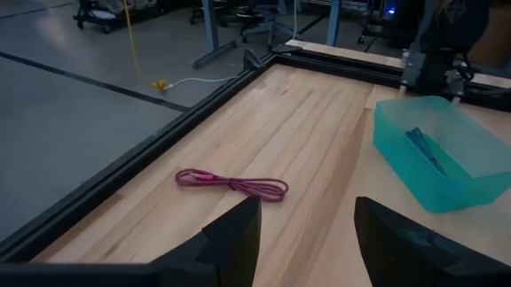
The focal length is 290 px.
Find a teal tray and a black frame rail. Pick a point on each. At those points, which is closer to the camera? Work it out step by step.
Teal tray: pixel (483, 165), depth ≈ 40.3 cm
Black frame rail: pixel (50, 225), depth ≈ 31.7 cm
Comparison: 31.7 < 40.3
Closer: black frame rail
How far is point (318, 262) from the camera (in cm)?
31.1
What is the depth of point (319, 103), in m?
0.575
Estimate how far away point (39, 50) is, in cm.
298.2
